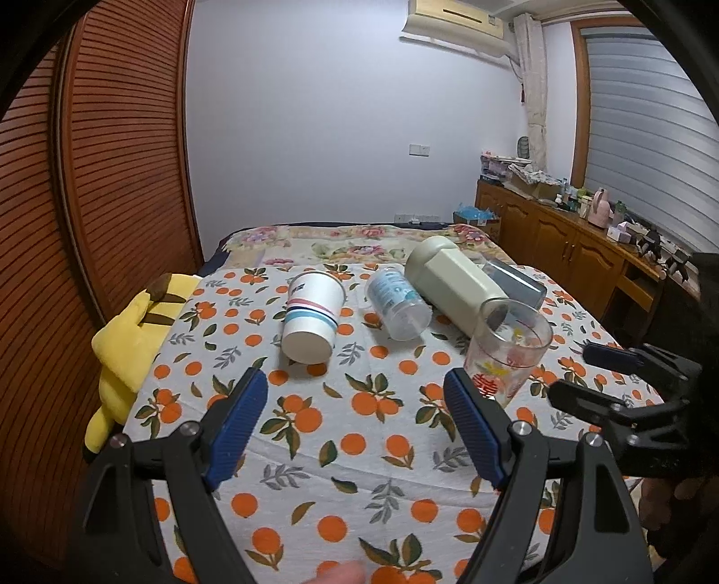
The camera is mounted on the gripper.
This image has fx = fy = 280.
(1) Before I do anything, I need to know how wide the striped paper cup at (312, 317) is.
A) 5.5 cm B) 10.2 cm
Solution: A
(2) how long is the striped paper cup at (312, 317) actually, not in the image
A) 3.6 cm B) 2.1 cm C) 6.1 cm D) 10.3 cm
Solution: D
(3) What distance is there between the yellow plush toy at (128, 342) and the cream tumbler at (454, 281)?
A) 52.3 cm B) 26.4 cm
Solution: A
(4) Which is closer: the cream tumbler at (454, 281), the striped paper cup at (312, 317)?
A) the striped paper cup B) the cream tumbler
Solution: A
(5) Depth reading at the yellow plush toy at (128, 342)?
A) 35.9 cm B) 20.4 cm
Solution: A
